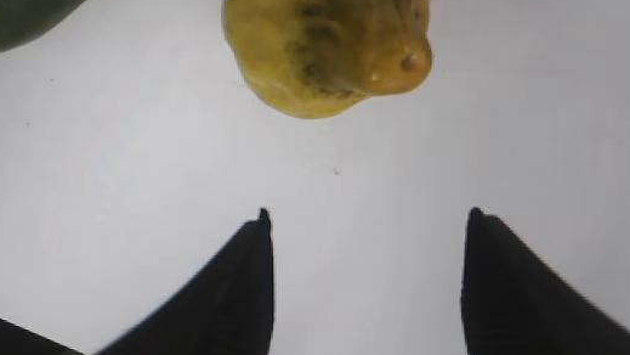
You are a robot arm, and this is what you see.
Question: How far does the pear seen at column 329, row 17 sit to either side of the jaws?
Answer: left: 0.4 inches

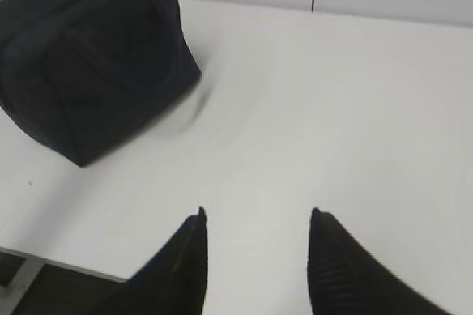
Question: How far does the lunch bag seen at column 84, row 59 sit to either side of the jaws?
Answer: left: 6.9 inches

